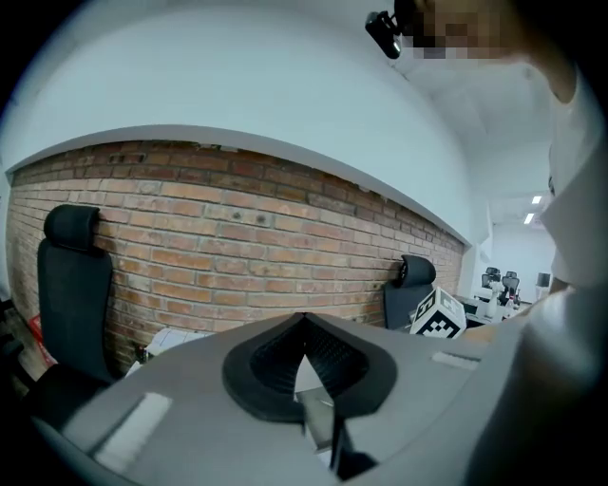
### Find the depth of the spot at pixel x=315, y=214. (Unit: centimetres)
56.6 cm

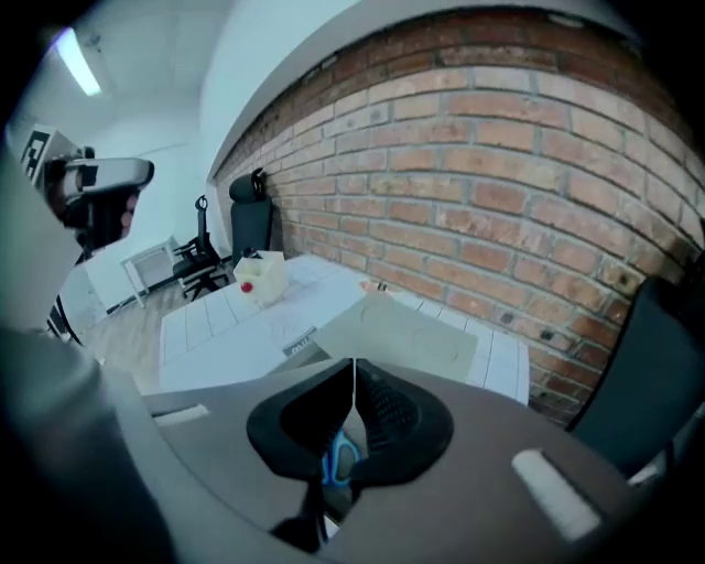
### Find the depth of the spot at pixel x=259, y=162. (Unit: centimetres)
75.9 cm

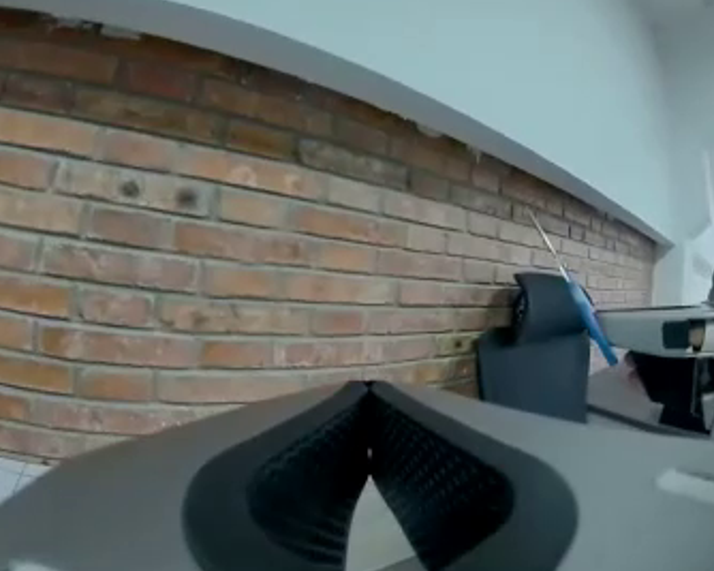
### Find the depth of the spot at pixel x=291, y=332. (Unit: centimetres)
55.4 cm

